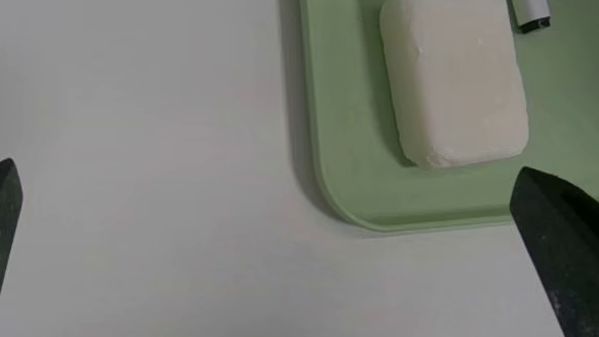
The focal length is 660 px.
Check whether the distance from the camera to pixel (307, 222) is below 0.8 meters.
Yes.
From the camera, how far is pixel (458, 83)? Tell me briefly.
Somewhere near 0.319 meters.
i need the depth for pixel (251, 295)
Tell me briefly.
Roughly 0.298 meters from the viewpoint.
